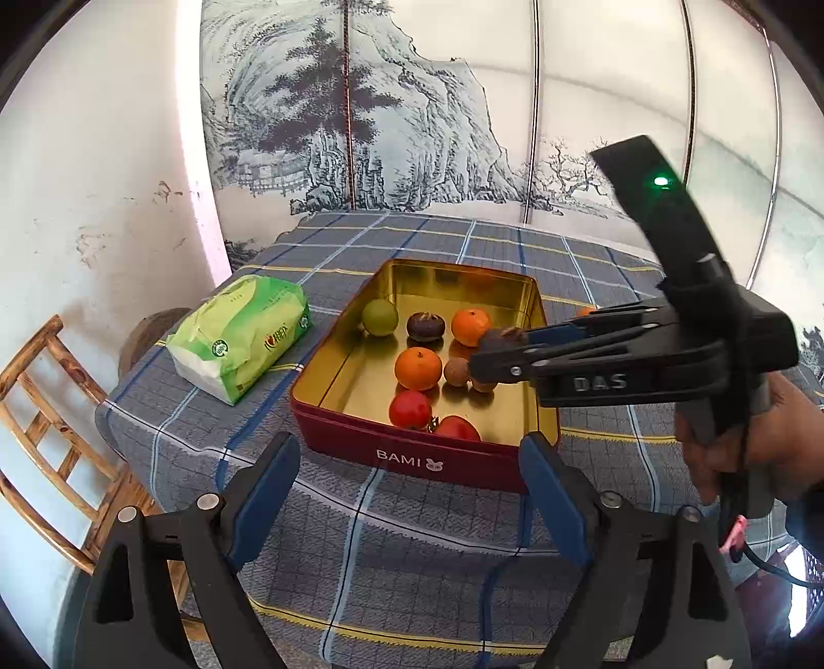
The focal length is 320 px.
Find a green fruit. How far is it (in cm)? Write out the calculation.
Location: (379, 317)
Edge pixels: (361, 317), (398, 317)
Span in pixels = 398 − 361 = 37 px
Real span ≈ 3.6 cm
Depth = focal length × real span ÷ span in pixels = 320 × 3.6 ÷ 37 = 31.1 cm
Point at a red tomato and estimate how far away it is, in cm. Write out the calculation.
Location: (410, 409)
Edge pixels: (389, 409), (431, 409)
Span in pixels = 431 − 389 = 42 px
Real span ≈ 3.0 cm
Depth = focal length × real span ÷ span in pixels = 320 × 3.0 ÷ 42 = 22.9 cm
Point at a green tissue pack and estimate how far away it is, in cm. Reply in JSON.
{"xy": [233, 337], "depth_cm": 24.9}
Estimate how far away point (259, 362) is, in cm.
26.0
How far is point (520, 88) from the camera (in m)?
0.572
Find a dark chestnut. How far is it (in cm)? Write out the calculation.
Location: (425, 326)
Edge pixels: (407, 327), (445, 327)
Span in pixels = 445 − 407 = 38 px
Real span ≈ 3.8 cm
Depth = focal length × real span ÷ span in pixels = 320 × 3.8 ÷ 38 = 32.0 cm
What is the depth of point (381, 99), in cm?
63.0
